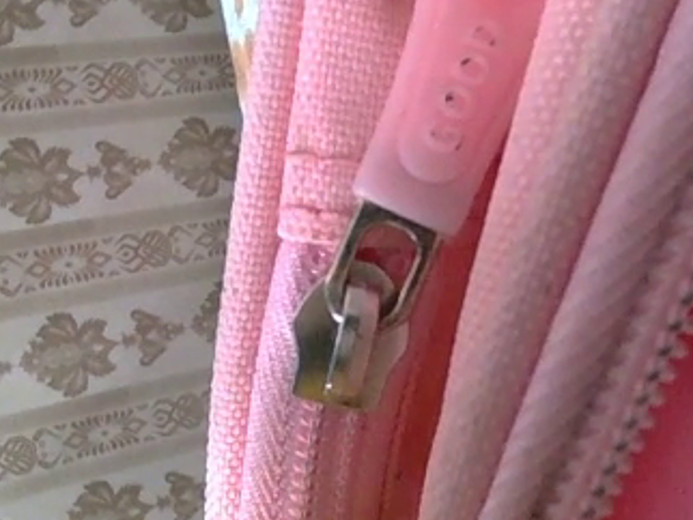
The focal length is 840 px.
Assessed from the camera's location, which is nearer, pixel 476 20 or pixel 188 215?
pixel 476 20

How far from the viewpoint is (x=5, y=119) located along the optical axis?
26.88 inches

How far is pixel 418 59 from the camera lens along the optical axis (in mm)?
83

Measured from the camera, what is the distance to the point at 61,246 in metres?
0.696

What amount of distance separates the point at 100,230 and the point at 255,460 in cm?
64.7

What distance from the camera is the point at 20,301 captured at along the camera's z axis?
68.3 centimetres

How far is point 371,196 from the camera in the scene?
3.33 inches

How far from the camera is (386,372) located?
8.4 cm

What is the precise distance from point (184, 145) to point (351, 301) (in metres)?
0.671

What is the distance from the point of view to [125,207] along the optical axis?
71.4cm

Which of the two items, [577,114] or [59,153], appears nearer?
[577,114]

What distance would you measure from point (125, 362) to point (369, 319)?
0.659 meters

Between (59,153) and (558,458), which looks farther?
(59,153)

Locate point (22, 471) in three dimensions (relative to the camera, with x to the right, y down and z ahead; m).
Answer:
(-0.252, 0.167, 0.681)

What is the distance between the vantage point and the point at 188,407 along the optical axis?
0.728 meters

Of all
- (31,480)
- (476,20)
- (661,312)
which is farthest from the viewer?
(31,480)

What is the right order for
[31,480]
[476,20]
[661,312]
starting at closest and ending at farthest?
1. [661,312]
2. [476,20]
3. [31,480]

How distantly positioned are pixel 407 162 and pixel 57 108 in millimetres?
666

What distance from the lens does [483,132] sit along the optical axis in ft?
0.272

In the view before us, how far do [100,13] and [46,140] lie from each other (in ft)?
0.373

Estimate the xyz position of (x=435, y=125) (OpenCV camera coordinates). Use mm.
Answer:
(9, -13, 83)

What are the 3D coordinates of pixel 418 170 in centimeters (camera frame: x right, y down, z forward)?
(0.7, -0.9, 8.4)

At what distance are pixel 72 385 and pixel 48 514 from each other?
10.3cm
